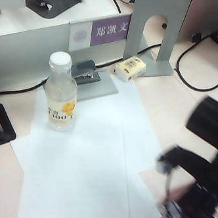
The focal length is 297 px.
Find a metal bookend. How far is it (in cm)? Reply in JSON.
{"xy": [157, 23], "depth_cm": 106.9}
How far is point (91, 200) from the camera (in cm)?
60.5
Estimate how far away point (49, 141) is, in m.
0.675
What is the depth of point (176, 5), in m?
0.779
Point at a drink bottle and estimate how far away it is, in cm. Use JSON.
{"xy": [61, 92], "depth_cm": 60.9}
